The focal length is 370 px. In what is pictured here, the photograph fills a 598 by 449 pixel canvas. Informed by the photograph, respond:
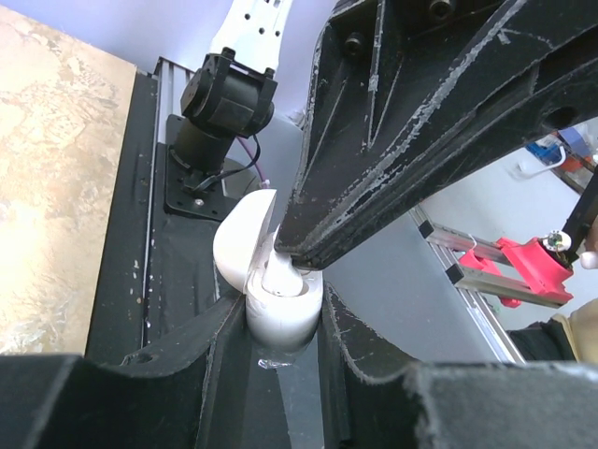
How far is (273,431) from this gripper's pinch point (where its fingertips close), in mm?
190

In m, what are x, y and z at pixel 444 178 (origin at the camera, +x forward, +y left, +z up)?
(0.097, -0.037, 0.013)

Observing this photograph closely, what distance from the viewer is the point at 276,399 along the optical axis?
301mm

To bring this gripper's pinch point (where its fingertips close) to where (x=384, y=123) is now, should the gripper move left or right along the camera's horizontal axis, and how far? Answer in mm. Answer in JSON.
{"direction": "right", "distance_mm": 30}

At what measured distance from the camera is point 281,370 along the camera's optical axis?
32.4 centimetres

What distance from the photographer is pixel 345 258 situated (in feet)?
1.68

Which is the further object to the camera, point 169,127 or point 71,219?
point 169,127

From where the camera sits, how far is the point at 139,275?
32.3 centimetres

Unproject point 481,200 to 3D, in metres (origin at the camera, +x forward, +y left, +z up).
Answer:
(2.451, -1.196, 0.181)

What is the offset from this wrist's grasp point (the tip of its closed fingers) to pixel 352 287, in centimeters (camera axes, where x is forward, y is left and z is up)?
(32.5, -7.0, -5.4)

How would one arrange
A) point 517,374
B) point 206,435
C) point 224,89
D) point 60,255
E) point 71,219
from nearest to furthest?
point 517,374 < point 206,435 < point 60,255 < point 71,219 < point 224,89

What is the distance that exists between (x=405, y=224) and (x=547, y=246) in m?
0.34

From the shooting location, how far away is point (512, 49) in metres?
0.08

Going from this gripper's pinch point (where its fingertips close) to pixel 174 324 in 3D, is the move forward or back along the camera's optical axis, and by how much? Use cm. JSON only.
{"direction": "forward", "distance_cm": 15.4}

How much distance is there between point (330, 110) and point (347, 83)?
0.037ft

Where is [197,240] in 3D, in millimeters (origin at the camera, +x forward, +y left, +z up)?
(383, 113, -14)

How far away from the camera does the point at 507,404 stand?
3.1cm

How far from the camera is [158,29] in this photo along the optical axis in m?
0.60

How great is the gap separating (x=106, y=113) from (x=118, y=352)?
0.32 metres

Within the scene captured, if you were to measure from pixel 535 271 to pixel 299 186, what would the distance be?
84.0 cm

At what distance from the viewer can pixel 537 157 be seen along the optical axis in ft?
7.76

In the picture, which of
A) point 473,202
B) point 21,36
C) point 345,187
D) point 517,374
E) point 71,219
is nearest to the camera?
point 517,374

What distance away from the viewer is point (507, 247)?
843mm

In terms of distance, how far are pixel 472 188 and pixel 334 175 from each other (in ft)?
8.91

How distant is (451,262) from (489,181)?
6.655ft

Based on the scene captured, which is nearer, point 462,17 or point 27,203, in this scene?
point 462,17

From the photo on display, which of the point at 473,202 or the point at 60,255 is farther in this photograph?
the point at 473,202
